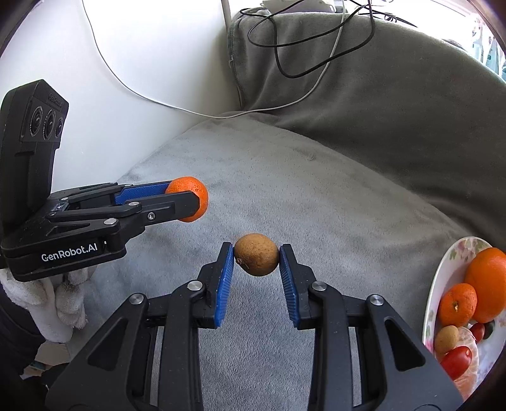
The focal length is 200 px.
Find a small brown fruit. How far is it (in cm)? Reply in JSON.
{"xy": [255, 251], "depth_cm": 11.2}
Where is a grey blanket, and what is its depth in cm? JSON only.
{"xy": [367, 236], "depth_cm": 16.3}
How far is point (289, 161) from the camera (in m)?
0.245
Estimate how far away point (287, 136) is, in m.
0.280
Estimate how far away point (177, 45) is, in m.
0.233
